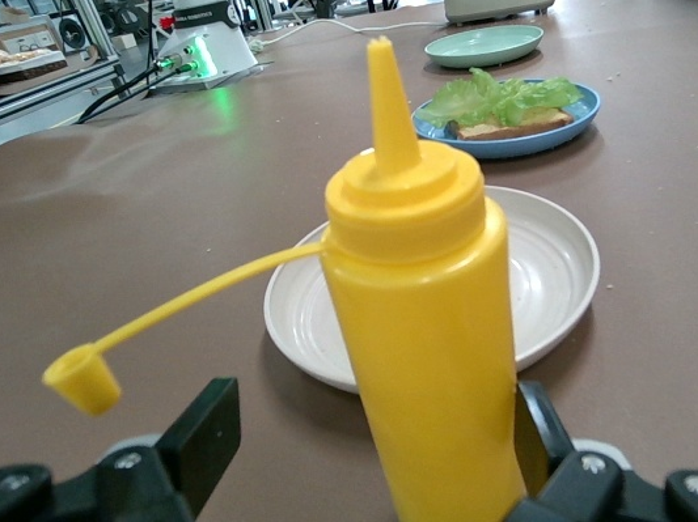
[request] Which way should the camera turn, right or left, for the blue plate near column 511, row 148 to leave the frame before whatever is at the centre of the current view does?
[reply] Left
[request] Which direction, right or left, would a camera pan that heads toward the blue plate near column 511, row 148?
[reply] Right
